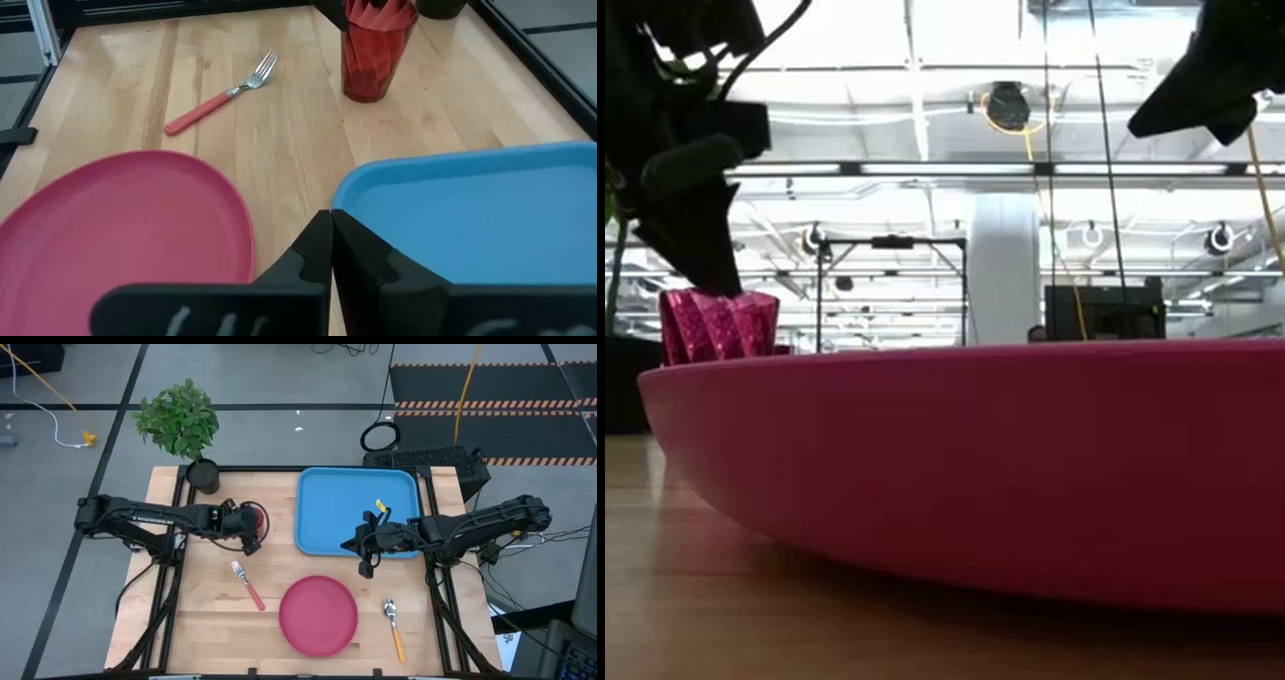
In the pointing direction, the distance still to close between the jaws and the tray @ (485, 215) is 17.9 centimetres.
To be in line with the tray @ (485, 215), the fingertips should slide 18.1 centimetres right.
